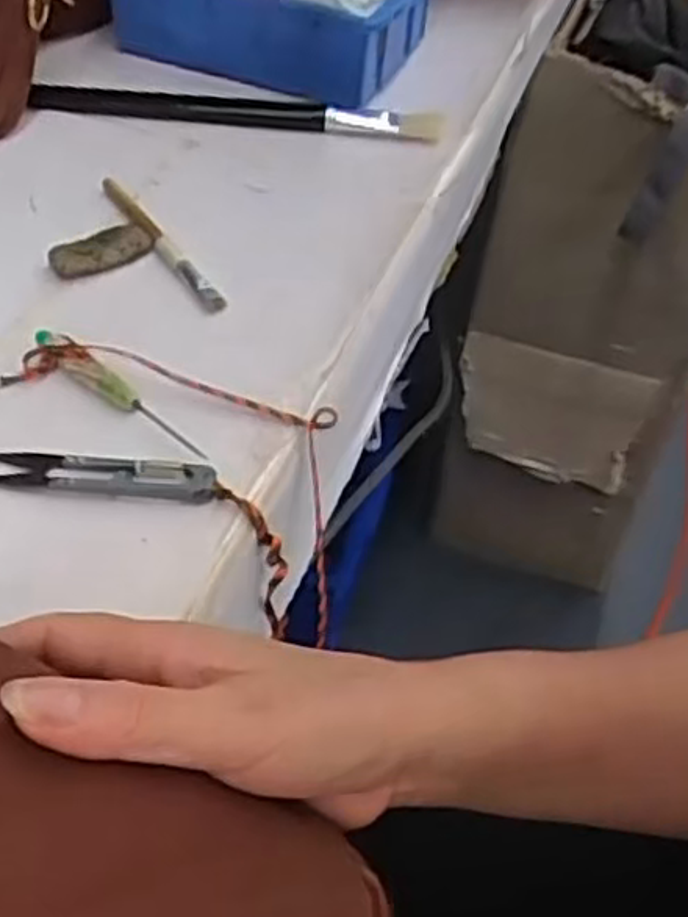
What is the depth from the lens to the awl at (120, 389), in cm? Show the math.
Edges: (34, 338), (206, 454)
Actual size across the view ≈ 9.5 cm
Size in pixels = √((206 - 34)² + (454 - 338)²) = 207 px
Focal length ≈ 1020 px
Distance from the camera = focal length × actual size / size in pixels = 1020 × 9.5 / 207 = 46.8 cm
